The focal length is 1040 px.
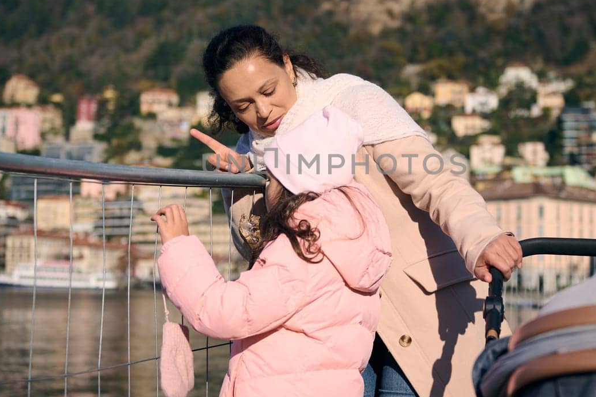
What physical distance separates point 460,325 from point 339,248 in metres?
0.46

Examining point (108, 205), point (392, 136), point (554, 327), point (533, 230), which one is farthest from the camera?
point (533, 230)

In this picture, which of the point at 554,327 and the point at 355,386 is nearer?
the point at 554,327

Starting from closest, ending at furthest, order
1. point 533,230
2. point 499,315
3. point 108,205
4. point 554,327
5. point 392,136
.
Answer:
point 554,327
point 499,315
point 392,136
point 108,205
point 533,230

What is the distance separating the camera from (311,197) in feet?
6.06

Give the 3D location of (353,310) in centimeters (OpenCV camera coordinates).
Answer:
(10, 20, 184)

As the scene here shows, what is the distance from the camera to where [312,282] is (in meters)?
1.76

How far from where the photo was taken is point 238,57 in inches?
83.9

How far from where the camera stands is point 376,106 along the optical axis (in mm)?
2087

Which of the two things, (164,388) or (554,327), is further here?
(164,388)

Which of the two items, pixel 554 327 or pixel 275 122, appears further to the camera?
pixel 275 122

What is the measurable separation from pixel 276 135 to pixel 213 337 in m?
0.53

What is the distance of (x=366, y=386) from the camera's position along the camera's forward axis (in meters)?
2.23

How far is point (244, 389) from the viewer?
5.90 ft

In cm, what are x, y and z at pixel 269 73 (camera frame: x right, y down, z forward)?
(-6, -26, 215)

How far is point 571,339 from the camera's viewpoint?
1.22m

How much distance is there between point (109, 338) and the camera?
51.5m

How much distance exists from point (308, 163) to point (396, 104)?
1.11ft

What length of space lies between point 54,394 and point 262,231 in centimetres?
3163

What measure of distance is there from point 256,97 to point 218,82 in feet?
0.31

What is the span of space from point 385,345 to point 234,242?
41 centimetres

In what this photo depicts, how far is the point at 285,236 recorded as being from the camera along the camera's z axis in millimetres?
1774

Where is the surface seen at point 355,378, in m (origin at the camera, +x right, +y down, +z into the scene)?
(0.10, 0.31, 1.84)
